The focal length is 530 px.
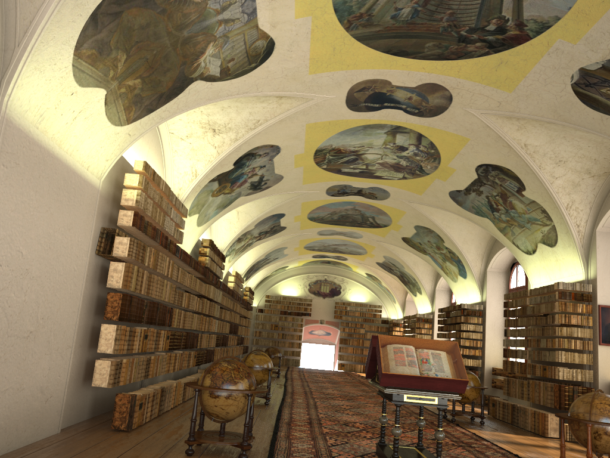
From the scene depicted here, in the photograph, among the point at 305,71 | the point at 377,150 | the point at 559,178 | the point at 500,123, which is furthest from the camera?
the point at 377,150

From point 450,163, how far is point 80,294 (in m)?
10.7

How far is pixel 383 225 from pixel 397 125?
35.2 feet

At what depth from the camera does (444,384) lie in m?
7.63

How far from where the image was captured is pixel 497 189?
15344 millimetres

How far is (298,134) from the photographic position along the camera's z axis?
14036mm

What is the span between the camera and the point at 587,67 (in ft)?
30.7

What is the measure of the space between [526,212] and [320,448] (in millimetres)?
9740

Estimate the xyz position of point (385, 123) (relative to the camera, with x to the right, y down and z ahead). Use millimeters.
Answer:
(2101, -3011, 13745)

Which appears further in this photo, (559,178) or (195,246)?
(195,246)

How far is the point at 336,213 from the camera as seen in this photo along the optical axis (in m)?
23.6

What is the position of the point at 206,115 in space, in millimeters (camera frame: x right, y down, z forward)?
(-2313, -2910, 12392)

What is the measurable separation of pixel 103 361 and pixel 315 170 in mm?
10123

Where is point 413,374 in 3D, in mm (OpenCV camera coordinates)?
(1561, 1939, 7582)

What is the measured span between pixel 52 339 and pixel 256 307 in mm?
30895

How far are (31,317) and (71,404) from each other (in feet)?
8.36

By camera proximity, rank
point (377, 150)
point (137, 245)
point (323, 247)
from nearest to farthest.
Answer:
1. point (137, 245)
2. point (377, 150)
3. point (323, 247)

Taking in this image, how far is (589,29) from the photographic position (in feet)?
28.1

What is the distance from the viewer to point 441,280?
28592 millimetres

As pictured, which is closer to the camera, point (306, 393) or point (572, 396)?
point (572, 396)

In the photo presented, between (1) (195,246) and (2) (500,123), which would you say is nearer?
(2) (500,123)

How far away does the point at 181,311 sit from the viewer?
14.1 m

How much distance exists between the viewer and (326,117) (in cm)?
1325
